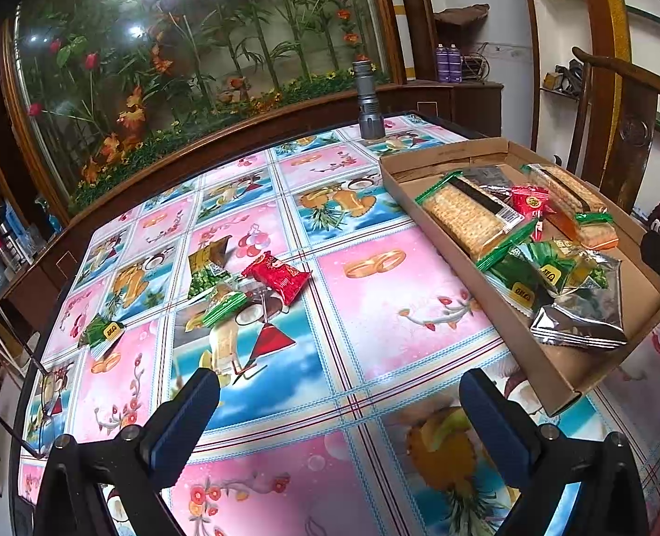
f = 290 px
Check whether the distance from the camera to the spot at [193, 137] is below 50 centimeters. (yes/no)
No
Please estimate how far the spot at [135, 181] lies from the spot at [480, 109].
approx 173.9 centimeters
From the camera's point of view, is the spot at [461, 426] more than 28 centimeters away? (yes/no)
No
Tell me the distance from the camera to the spot at [480, 109].
It's about 121.7 centimeters away.
How far away from the viewer does the spot at [165, 73] sit?
Close to 85.2 centimeters.
